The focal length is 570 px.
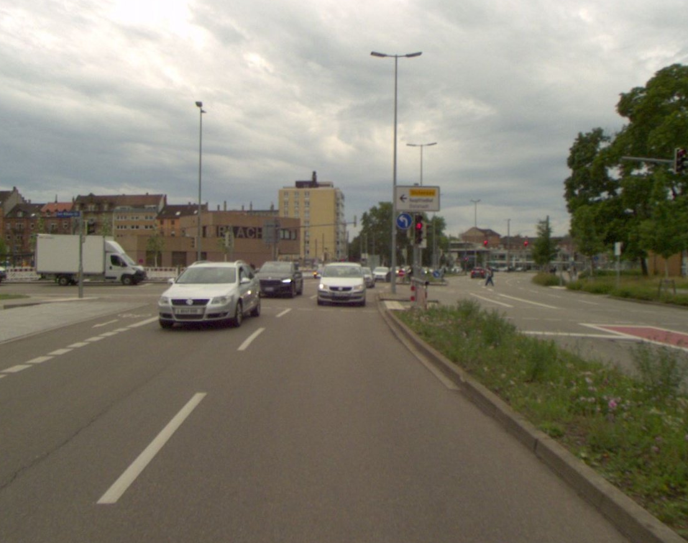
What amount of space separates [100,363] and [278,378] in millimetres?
3226

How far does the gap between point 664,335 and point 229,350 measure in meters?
11.5

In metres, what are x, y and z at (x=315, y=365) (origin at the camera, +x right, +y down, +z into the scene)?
(-0.50, 1.48, 8.94)

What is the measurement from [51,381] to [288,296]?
16.6 m

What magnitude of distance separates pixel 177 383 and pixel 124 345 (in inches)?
148

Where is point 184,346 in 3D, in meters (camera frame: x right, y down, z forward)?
(-3.08, 1.43, 10.63)

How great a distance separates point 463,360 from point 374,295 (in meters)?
20.4

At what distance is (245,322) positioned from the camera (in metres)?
14.7

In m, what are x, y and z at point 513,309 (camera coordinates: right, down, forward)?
(6.46, 1.47, 22.38)

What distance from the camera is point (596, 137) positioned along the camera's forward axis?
61.6 metres

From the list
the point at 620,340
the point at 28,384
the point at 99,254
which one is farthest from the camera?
the point at 99,254

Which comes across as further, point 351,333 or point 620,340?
point 620,340

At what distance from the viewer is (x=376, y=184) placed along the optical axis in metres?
20.8

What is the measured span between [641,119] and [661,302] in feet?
97.0

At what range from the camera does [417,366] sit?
8.67m

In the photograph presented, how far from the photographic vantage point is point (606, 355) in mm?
11044

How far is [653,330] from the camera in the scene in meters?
16.1

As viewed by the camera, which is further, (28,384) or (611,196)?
(611,196)

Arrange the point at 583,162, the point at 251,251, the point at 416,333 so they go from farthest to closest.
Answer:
1. the point at 251,251
2. the point at 583,162
3. the point at 416,333

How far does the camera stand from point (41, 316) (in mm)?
15126

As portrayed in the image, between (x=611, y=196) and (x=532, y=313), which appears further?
(x=611, y=196)

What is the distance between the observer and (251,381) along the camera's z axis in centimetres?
769

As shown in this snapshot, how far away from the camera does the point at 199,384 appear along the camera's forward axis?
750 centimetres
